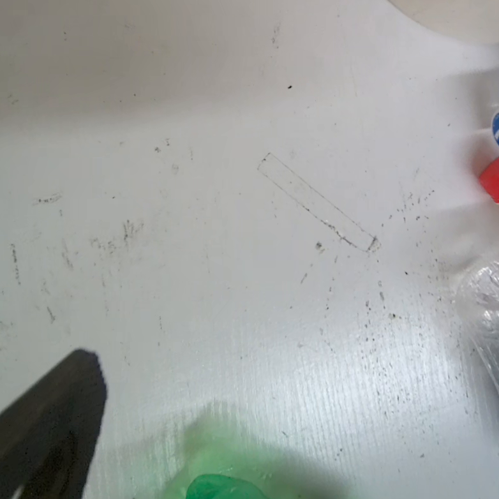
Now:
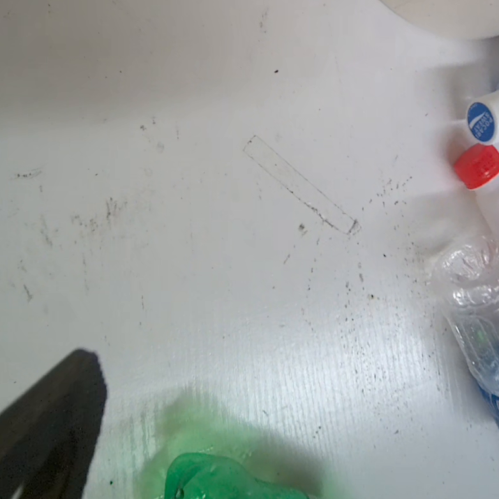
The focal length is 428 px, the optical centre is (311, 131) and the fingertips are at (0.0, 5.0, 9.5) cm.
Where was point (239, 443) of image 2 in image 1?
[259, 464]
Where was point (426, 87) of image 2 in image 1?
[448, 96]
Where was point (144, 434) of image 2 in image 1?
[164, 453]
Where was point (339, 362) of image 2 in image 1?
[360, 384]
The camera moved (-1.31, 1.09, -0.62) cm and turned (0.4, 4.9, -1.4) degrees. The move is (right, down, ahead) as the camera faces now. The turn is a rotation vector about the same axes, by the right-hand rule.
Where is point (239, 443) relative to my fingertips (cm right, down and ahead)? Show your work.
Same point in image 1: (259, 464)
Lens distortion: small
With the camera's turn undone = (259, 464) rotated by (-0.4, -4.9, 1.4) degrees = (213, 472)
Shift in y = 472 - 443 = 29 px
Pixels from centre = 472 - 131 = 341 px
Depth = (focal length · move down - pixels from centre · move ahead) / shift = (428 · 1.09 - 341 · (-0.62)) / 29 = (466.52 - (-211.42)) / 29 = 677.94 / 29 = 23.4 cm
Right of the camera ≈ -4.0 cm
Down from the camera ≈ 16.0 cm
From the fingertips = (right, down, depth) - fingertips = (-4.0, 16.0, 23.4) - (0.0, 5.0, 9.5) = (-4.0, 11.0, 13.9) cm
Is that point where the fingertips would close? no
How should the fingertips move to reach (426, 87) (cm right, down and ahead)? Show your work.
Same point in image 1: (448, 96)
Lens distortion: small
With the camera's turn undone = (448, 96) rotated by (-0.4, -4.9, 1.4) degrees = (409, 103)
Shift in x = 409 - 426 = -17 px
Pixels from centre = 409 - 311 = 98 px
Depth = (focal length · move right - pixels from centre · move ahead) / shift = (428 · (-1.31) - 98 · (-0.62)) / (-17) = (-560.68 - (-60.76)) / (-17) = -499.92 / (-17) = 29.4 cm
Right of the camera ≈ 7.9 cm
Down from the camera ≈ -2.8 cm
From the fingertips = (right, down, depth) - fingertips = (7.9, -2.8, 29.4) - (0.0, 5.0, 9.5) = (7.9, -7.8, 19.9) cm
Is that point where the fingertips would close? no
